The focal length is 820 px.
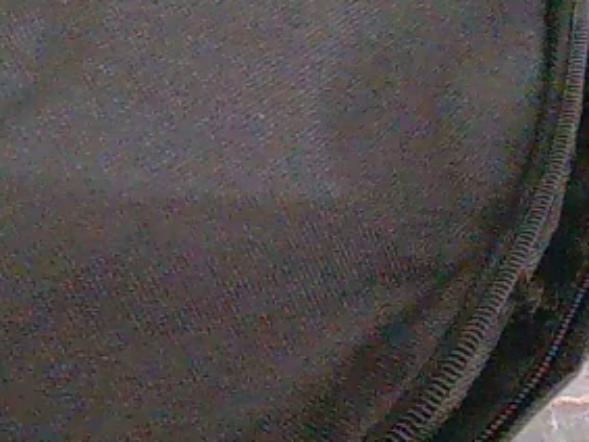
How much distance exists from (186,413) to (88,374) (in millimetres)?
22

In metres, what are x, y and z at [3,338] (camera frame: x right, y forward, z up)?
(-0.059, 0.159, -0.024)

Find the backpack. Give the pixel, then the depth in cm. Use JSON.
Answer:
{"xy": [73, 99], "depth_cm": 18.0}

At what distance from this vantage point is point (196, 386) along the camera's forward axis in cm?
17.0

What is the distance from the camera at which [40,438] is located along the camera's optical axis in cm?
15.6

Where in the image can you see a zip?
[488, 328]

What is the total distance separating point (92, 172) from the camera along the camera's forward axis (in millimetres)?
176

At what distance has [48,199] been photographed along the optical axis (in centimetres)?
17.1

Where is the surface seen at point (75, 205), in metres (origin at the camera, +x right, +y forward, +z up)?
(-0.047, 0.173, 0.003)

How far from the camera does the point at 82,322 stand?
0.546 ft

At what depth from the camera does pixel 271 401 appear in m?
0.174

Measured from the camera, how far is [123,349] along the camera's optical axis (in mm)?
168

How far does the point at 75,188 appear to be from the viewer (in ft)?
0.570
